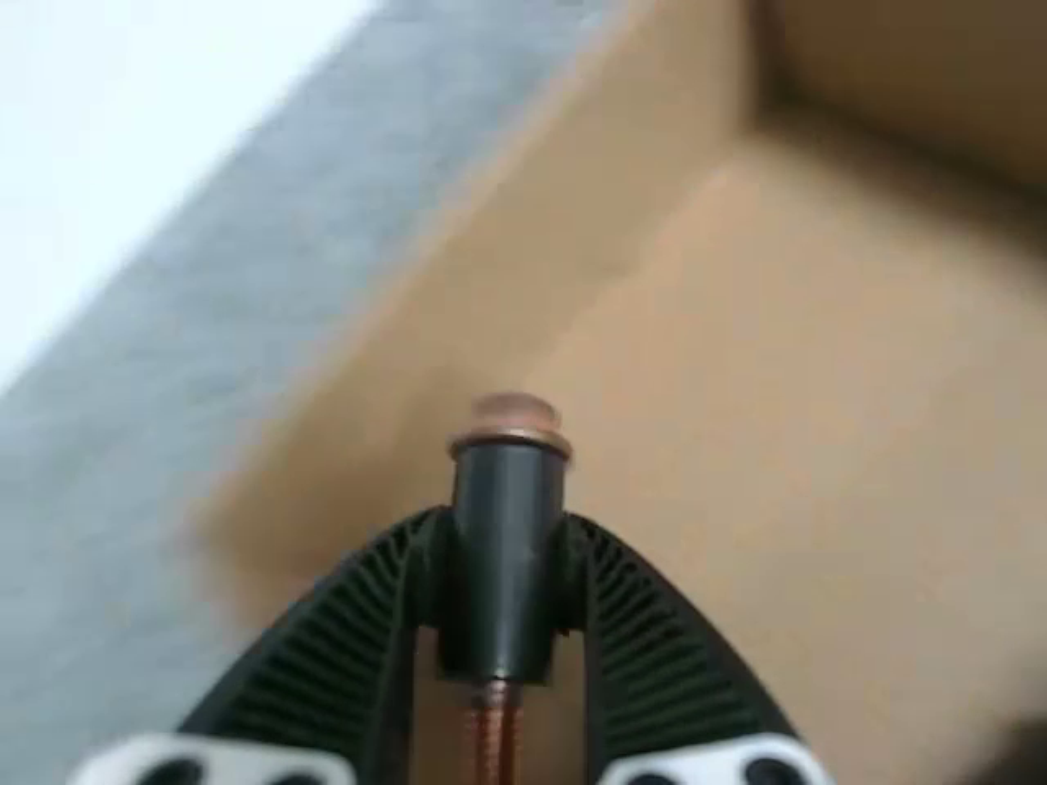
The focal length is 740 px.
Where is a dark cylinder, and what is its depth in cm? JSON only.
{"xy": [499, 614], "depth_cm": 11.1}
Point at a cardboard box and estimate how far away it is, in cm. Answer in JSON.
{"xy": [754, 246], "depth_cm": 16.4}
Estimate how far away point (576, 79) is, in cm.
14.4
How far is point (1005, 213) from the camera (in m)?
0.142
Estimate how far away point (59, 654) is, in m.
0.226
